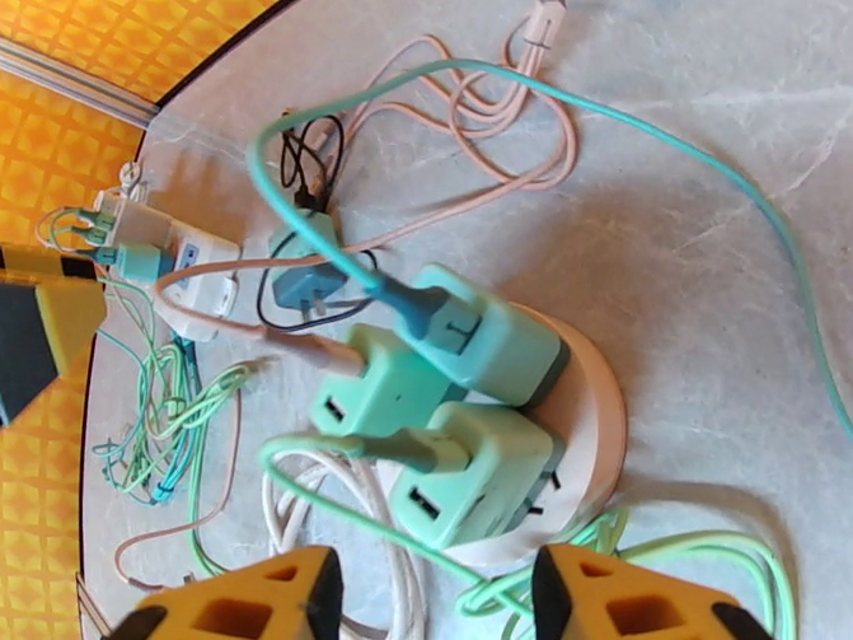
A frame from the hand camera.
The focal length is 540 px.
Query: A sideways reach starts at the round white socket located at (589, 406) and ends at the loose teal plug located at (296, 281). Which image direction is that, left or right? Return JSON.
Result: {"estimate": "left"}
Query: Which object has less sideways clearance from the picture's right border, the round white socket located at (589, 406) or the loose teal plug located at (296, 281)? Return JSON.
Result: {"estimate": "the round white socket"}
Query: Measuring in pixels up from the bottom edge of the photo, is the round white socket located at (589, 406) at a lesser height than the loose teal plug located at (296, 281)? Return JSON.
Result: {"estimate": "yes"}
Query: Assuming the round white socket located at (589, 406) and the loose teal plug located at (296, 281) were identical in real size, which would cover fewer pixels, the round white socket located at (589, 406) or the loose teal plug located at (296, 281)? Return JSON.
Result: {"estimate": "the loose teal plug"}
Query: Would a student be correct in claiming the camera is closer to the round white socket located at (589, 406) than to the loose teal plug located at (296, 281)? Return JSON.
Result: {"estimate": "yes"}
